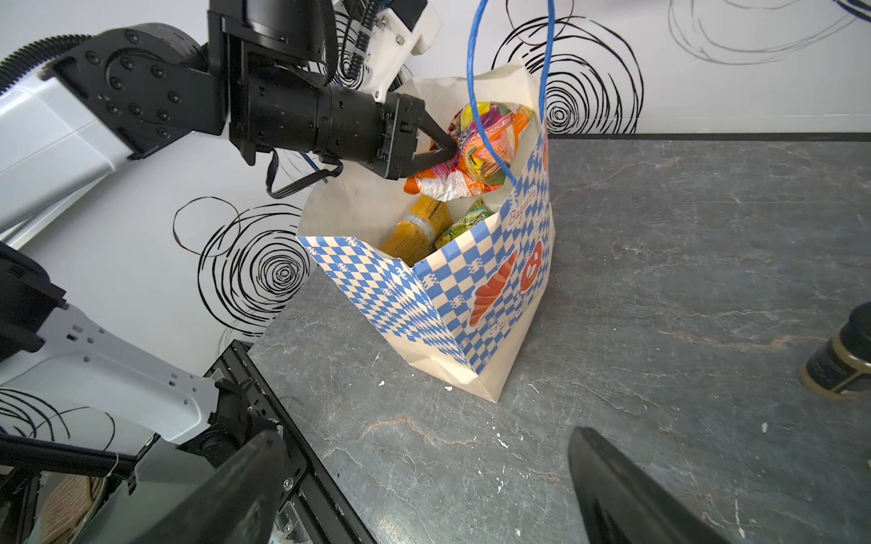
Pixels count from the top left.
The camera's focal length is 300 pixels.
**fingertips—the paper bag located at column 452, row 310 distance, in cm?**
15.3 cm

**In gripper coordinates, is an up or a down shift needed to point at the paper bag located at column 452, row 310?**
down

